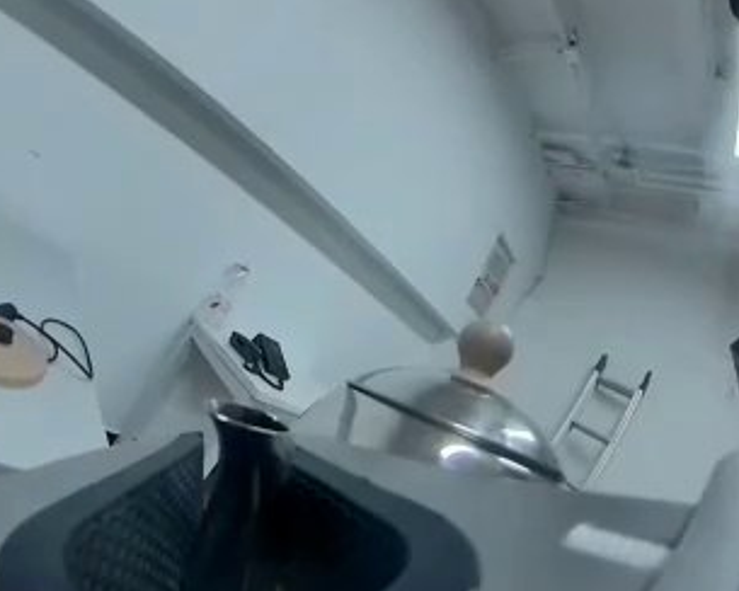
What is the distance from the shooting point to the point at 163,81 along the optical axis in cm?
100.1

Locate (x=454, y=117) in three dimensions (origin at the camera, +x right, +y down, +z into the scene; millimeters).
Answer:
(507, -954, 1960)

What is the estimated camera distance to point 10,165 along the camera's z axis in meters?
0.733

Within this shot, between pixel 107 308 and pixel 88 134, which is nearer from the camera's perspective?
pixel 88 134

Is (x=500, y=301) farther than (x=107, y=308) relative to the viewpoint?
Yes

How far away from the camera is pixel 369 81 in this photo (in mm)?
1475

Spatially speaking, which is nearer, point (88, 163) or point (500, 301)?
point (88, 163)

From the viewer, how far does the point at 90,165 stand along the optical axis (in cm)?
92.4

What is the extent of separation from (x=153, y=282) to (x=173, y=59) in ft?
2.697

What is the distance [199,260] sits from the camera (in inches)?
52.42

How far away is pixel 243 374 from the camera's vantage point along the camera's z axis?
1.098 meters

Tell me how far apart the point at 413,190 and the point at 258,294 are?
37.08 inches

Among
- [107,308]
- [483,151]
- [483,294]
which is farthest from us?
[483,294]

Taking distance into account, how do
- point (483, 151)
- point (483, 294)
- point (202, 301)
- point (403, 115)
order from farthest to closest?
point (483, 294) > point (483, 151) > point (403, 115) > point (202, 301)

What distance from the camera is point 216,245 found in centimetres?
136.4

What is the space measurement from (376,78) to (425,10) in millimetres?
537

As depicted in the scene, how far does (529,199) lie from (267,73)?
7.845ft

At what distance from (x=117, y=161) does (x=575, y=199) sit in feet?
11.869

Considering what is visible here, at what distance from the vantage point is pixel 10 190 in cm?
75.6

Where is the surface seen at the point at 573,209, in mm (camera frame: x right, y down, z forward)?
(1893, -734, 3362)

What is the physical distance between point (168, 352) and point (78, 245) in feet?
1.942

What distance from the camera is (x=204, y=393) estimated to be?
5.023 feet

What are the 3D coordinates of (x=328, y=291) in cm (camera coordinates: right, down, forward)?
(-20.3, -1.7, 187.1)
